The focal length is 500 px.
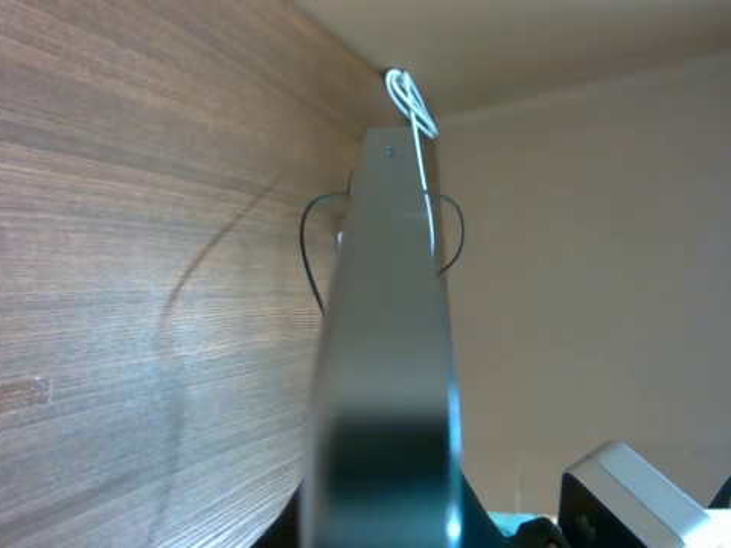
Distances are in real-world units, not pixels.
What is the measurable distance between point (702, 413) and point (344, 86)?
758 mm

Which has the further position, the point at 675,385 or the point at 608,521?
the point at 675,385

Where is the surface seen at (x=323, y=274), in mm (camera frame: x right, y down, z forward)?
(-49, 1, 591)

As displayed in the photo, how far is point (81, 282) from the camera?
1.098 feet

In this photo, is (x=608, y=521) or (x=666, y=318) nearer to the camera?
(x=608, y=521)

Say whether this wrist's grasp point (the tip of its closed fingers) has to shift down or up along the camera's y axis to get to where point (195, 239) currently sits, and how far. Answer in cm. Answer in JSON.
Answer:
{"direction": "up", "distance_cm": 6.3}

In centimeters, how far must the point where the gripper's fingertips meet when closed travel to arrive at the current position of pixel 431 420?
4.2

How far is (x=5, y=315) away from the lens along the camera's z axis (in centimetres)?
29.4

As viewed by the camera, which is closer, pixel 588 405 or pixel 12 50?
pixel 12 50

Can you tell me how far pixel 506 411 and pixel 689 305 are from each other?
14.47 inches

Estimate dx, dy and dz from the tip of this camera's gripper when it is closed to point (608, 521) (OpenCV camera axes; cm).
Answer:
(7.3, 4.5, 5.7)

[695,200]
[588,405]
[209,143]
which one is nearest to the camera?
[209,143]

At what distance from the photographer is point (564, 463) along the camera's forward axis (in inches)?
34.16

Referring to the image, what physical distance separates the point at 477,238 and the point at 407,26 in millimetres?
425

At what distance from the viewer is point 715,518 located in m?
0.14

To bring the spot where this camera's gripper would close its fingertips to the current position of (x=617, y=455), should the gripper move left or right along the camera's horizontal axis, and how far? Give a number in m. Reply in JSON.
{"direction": "right", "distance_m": 0.078}

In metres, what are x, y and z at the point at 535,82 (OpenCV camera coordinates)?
(0.300, -0.337, 0.851)

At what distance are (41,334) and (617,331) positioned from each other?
819 millimetres

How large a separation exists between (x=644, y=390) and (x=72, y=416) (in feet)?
2.71

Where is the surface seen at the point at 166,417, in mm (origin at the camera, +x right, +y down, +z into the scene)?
(-151, 110, 384)

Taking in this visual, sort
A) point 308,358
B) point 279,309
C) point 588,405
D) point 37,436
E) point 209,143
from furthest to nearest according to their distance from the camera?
point 588,405
point 308,358
point 279,309
point 209,143
point 37,436

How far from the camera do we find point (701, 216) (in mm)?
767

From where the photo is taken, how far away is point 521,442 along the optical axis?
35.69 inches

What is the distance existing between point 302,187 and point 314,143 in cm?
6.6

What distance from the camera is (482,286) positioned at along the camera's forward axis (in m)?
0.94

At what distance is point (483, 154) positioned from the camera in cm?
93.6

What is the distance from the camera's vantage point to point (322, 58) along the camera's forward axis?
62.4cm
